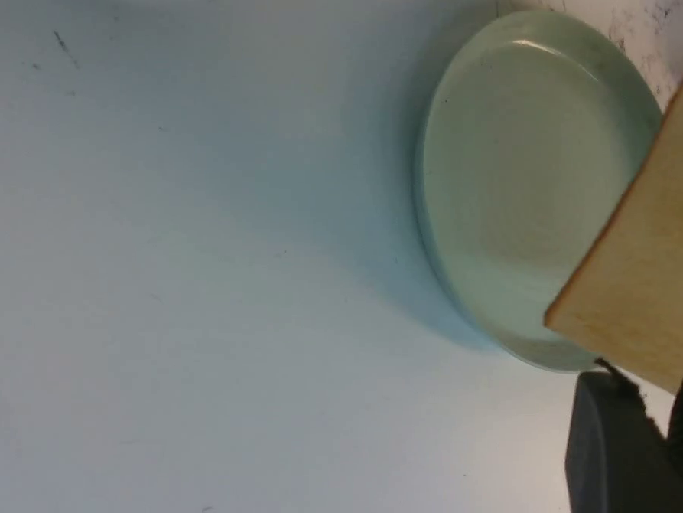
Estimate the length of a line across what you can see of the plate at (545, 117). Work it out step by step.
Real span ≈ 17.2 cm
Edge pixels: (484, 330), (572, 18)
Span in pixels = √((572 - 484)² + (330 - 18)²) = 324 px
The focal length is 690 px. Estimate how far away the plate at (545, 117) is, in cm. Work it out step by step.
Depth = focal length × real span / span in pixels = 690 × 17.2 / 324 = 36.6 cm
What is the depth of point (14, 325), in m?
0.232
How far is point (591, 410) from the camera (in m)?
0.104
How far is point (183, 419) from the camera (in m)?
0.259
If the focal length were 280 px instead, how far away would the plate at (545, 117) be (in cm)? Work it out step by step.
Depth = focal length × real span / span in pixels = 280 × 17.2 / 324 = 14.9 cm
